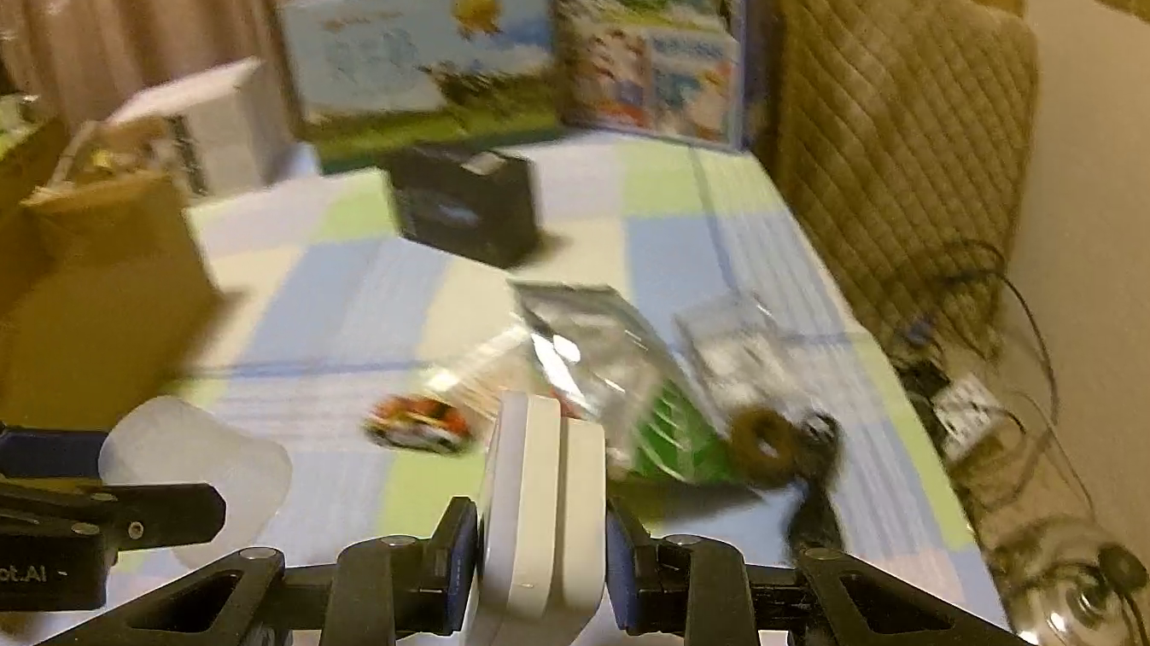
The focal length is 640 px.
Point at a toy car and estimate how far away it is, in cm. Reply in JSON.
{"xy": [418, 422], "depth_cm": 34.8}
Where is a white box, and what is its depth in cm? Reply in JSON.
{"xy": [229, 122], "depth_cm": 60.3}
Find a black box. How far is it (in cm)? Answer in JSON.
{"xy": [465, 202], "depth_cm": 47.0}
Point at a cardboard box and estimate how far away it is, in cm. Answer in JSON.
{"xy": [442, 52], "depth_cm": 59.1}
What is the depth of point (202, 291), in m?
0.474
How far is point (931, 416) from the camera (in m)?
0.621
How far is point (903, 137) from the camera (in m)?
0.675
